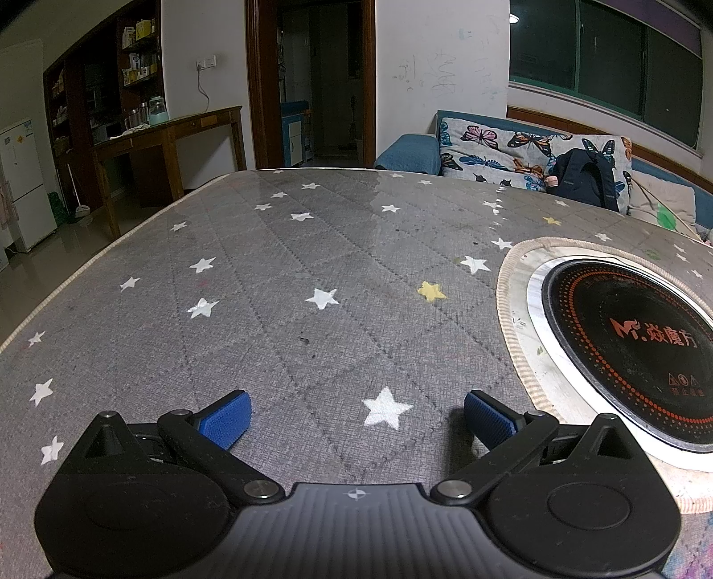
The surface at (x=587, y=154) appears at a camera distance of 1.041 meters.
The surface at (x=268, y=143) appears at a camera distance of 1.953 meters.
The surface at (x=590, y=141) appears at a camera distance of 1.212 meters.
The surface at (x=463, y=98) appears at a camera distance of 1.472 meters.
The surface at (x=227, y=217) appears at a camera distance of 0.340 meters.
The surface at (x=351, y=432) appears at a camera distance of 0.137 meters.
